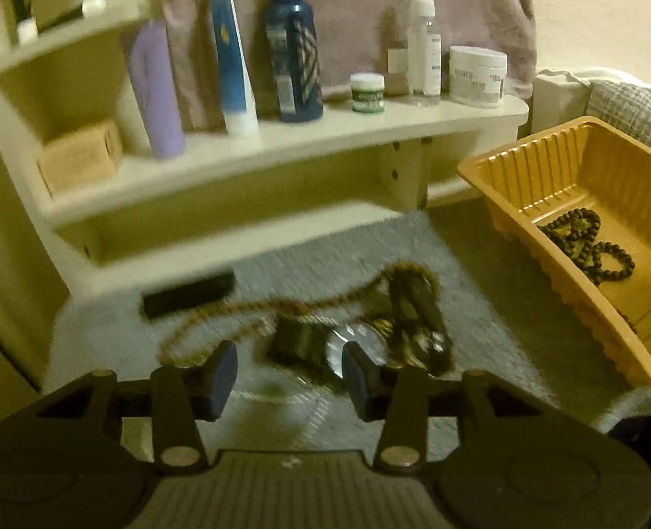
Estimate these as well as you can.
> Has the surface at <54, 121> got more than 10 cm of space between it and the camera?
Yes.
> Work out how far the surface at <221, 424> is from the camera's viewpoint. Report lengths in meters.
0.199 m.
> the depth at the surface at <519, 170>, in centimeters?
32.5 cm.
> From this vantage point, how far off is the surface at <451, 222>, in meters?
0.337 m.
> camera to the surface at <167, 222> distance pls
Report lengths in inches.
14.4 in.
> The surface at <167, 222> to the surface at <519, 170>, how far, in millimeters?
363 mm.
